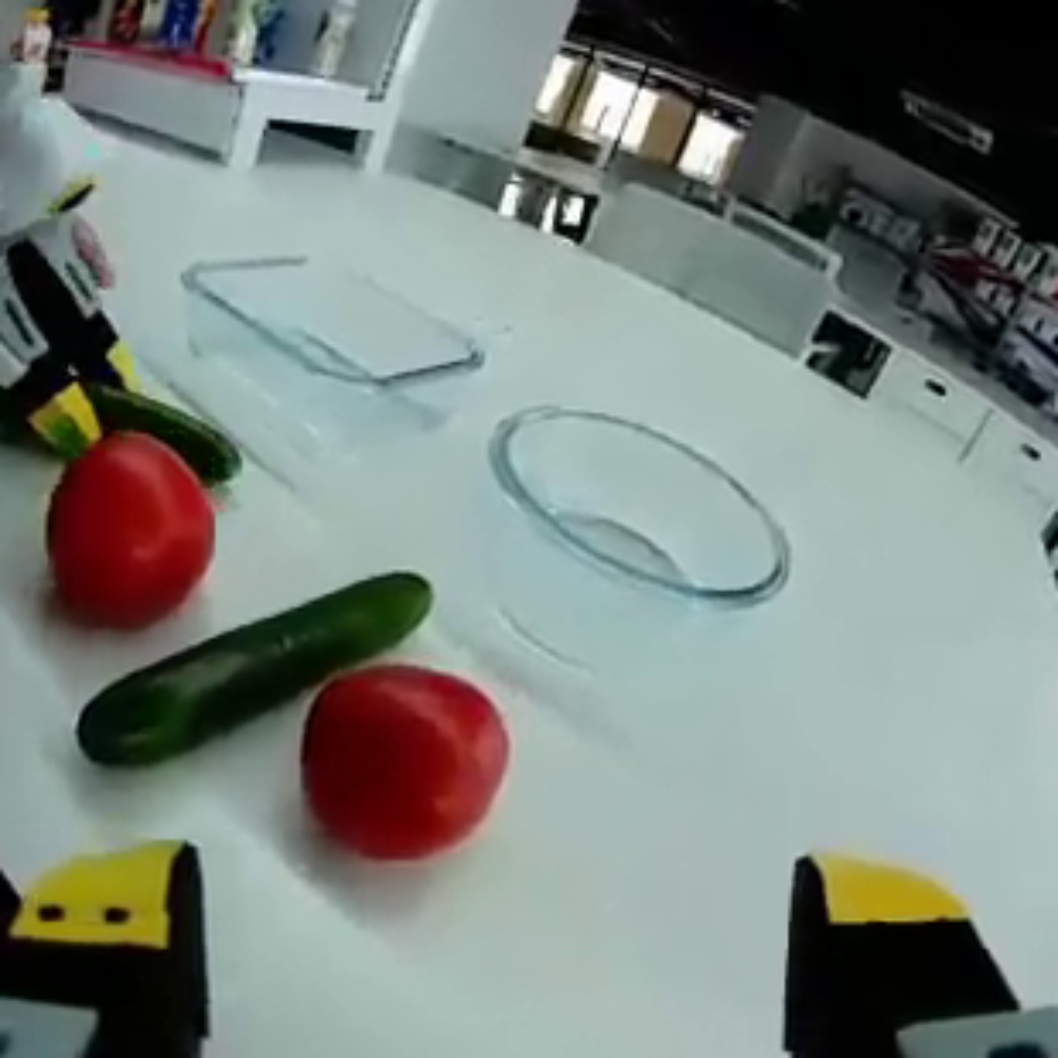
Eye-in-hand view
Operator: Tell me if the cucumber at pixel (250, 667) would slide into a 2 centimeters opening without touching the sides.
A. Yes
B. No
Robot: B
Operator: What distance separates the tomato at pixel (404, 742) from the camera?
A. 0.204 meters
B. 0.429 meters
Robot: A
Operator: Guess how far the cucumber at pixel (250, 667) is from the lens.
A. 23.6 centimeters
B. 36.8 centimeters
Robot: A
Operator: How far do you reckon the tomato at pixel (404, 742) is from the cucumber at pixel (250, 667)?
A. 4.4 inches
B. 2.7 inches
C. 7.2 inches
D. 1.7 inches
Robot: B
